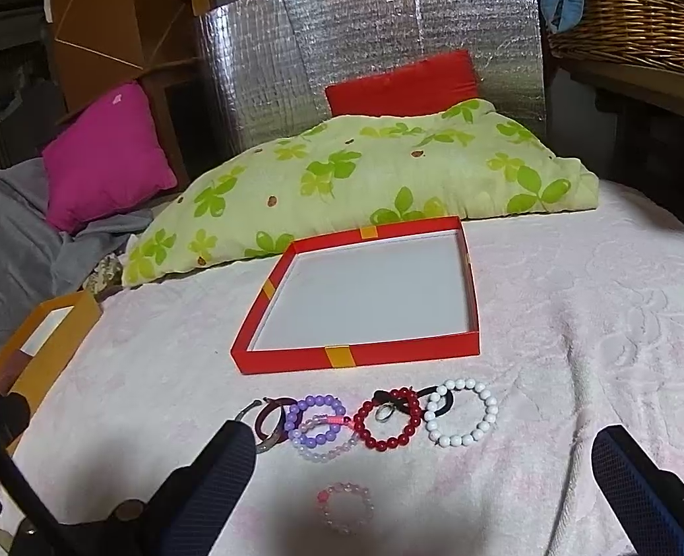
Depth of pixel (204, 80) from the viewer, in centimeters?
116.4 cm

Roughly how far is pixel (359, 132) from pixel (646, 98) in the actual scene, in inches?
22.8 in

